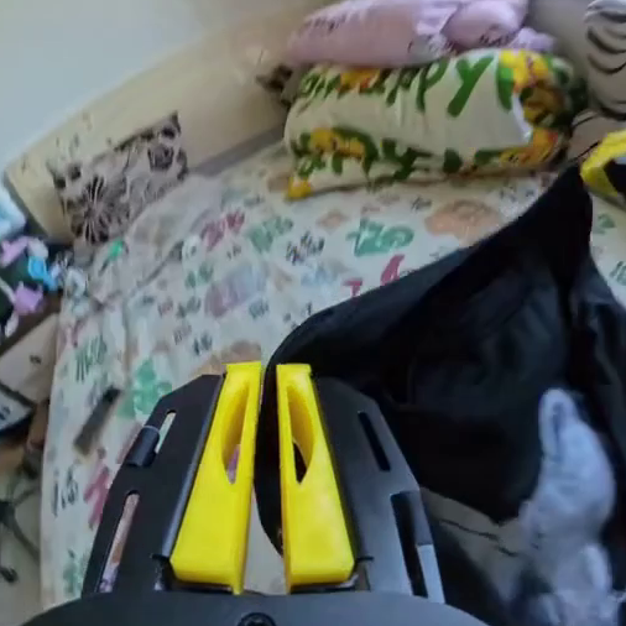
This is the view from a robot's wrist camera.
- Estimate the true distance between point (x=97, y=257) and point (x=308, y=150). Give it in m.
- 1.1 metres
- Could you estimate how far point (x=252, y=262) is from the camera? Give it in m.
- 1.1 metres
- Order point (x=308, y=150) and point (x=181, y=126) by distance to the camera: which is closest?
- point (x=308, y=150)
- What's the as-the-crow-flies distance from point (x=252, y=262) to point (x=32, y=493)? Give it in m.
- 1.7 metres
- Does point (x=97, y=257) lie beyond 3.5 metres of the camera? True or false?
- false
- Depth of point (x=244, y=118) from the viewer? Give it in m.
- 2.0 metres
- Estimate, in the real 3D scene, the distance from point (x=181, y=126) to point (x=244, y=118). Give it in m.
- 0.4 metres
